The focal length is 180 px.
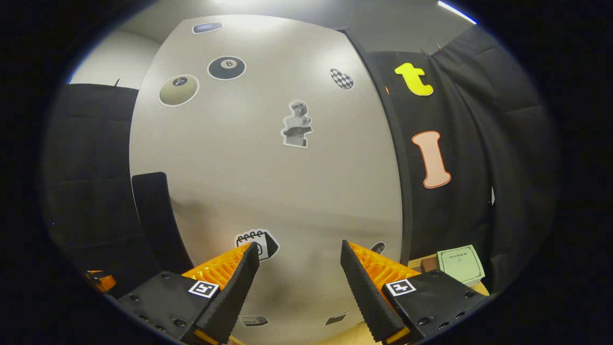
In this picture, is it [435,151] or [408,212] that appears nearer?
[408,212]

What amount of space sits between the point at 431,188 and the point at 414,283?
0.786 metres

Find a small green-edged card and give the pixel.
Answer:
[461,264]

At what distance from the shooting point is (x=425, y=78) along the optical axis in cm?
68.9

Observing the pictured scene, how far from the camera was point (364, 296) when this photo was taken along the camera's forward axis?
0.075 metres

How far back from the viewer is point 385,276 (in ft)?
0.275

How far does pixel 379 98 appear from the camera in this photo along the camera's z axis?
0.244 meters

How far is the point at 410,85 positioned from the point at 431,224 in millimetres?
831

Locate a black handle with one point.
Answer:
[155,217]

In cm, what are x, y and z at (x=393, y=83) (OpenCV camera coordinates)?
(47.9, -54.9, 72.9)

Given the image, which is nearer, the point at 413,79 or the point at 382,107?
the point at 382,107

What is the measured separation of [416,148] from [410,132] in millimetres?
95

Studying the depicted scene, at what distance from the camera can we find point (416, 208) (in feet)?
2.153

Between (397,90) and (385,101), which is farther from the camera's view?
(397,90)

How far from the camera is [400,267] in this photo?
9.0 cm

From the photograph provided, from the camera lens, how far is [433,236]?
62.0cm

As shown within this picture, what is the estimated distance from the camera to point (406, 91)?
28.00 inches

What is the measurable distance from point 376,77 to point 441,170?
0.683m

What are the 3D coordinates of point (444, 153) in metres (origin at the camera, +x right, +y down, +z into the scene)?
(0.683, -0.107, 0.638)
